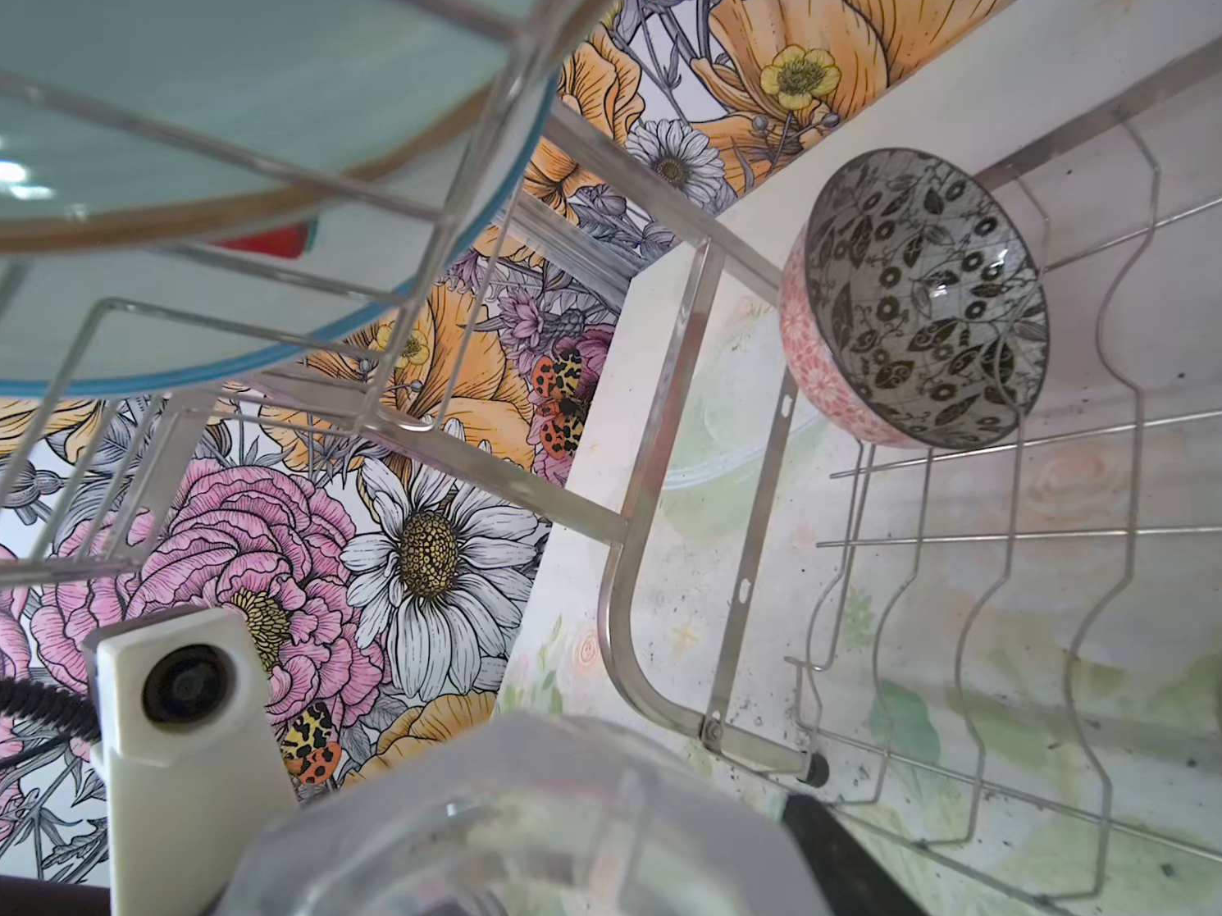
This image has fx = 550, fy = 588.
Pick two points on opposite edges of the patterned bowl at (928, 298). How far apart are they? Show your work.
True span ≈ 11.8 cm
Edge pixels: (842, 167), (993, 443)
Apparent span = sqrt((993 - 842)^2 + (443 - 167)^2) = 315 px
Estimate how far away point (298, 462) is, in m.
0.660
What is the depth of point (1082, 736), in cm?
21.0
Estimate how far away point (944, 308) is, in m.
0.258
